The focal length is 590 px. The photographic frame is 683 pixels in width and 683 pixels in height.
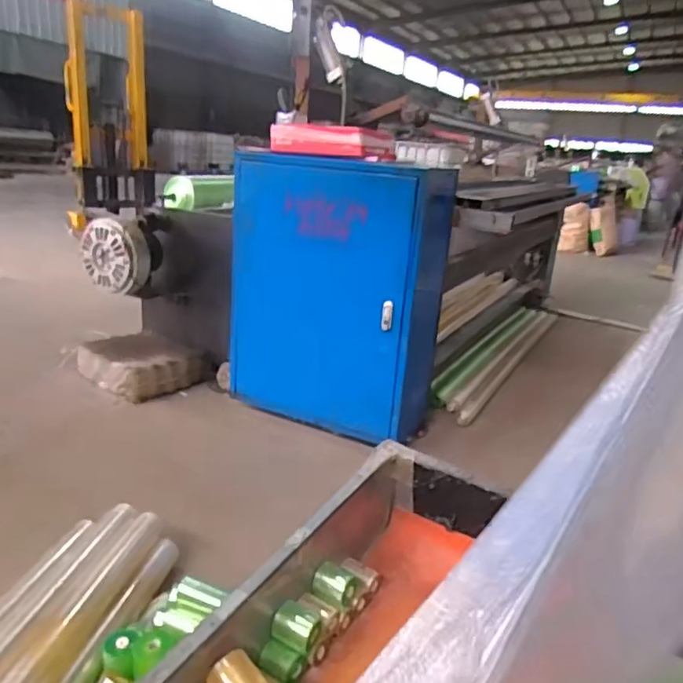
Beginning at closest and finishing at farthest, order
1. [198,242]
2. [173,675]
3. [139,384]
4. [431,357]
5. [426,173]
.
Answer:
[173,675]
[426,173]
[431,357]
[139,384]
[198,242]

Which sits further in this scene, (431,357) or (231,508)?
(431,357)

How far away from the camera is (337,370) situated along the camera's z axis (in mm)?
1949

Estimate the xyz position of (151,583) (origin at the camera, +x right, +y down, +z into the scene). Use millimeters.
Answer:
(-401, 510, 1247)

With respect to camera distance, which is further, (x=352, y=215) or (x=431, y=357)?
(x=431, y=357)

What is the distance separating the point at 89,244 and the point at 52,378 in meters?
0.54

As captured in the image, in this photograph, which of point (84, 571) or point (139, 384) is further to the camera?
point (139, 384)

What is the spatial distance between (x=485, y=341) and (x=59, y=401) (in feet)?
5.76

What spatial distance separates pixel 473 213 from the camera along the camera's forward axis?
1833 mm

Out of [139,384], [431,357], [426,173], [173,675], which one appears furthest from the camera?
[139,384]

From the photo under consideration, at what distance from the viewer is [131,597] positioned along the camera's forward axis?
119.4 centimetres

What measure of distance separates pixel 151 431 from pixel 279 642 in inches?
43.29

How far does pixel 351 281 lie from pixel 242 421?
647 millimetres

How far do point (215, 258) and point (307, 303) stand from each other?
0.88m

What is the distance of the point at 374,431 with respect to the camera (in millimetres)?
1939

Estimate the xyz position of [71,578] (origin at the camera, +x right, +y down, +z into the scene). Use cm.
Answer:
(-53.1, 46.5, 116.2)

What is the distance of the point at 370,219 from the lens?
172.0 centimetres

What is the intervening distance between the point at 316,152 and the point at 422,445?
3.323 ft

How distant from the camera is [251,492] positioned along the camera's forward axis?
1763mm

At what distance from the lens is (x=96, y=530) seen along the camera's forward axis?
132.2cm

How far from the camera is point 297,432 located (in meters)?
2.03

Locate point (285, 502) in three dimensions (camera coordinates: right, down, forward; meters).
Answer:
(-0.164, 0.468, 1.726)

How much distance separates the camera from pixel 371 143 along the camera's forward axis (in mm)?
1740
